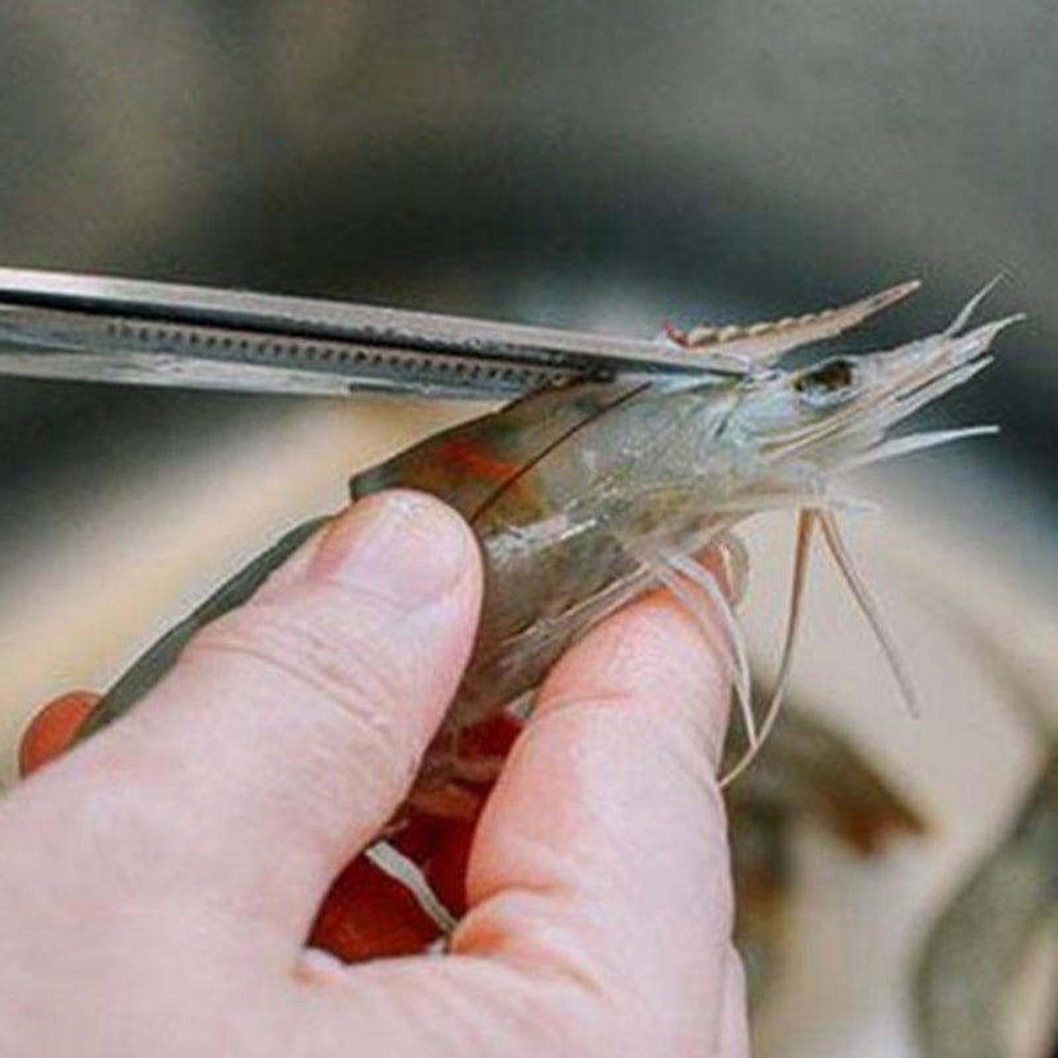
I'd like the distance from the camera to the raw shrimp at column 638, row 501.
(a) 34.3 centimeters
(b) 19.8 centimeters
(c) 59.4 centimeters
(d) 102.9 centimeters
a

